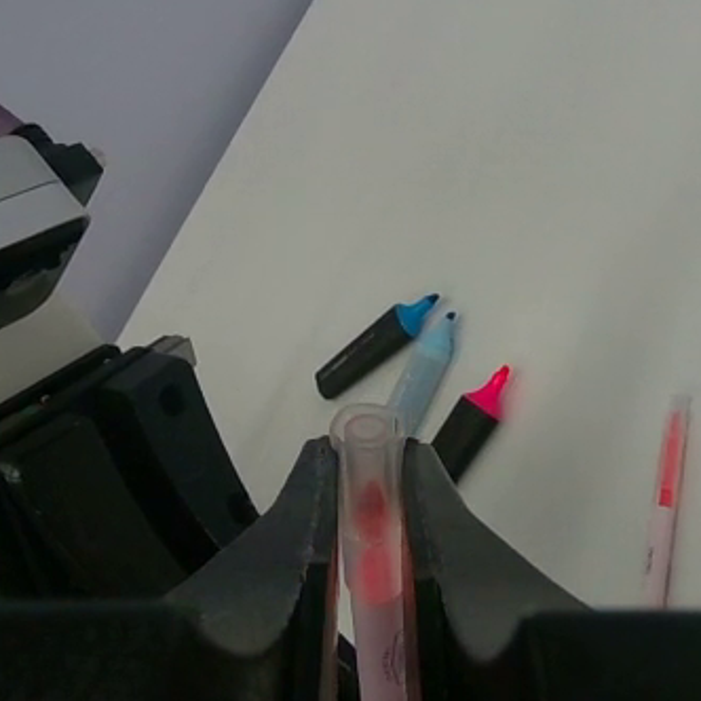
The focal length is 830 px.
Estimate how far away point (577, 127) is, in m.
0.496
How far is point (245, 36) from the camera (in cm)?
81.1
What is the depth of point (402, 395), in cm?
47.5
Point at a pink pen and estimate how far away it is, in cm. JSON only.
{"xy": [661, 524], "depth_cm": 35.3}
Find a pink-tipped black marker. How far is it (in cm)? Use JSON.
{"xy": [474, 419], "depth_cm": 43.3}
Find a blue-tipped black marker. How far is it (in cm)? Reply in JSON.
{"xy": [400, 324], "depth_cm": 50.1}
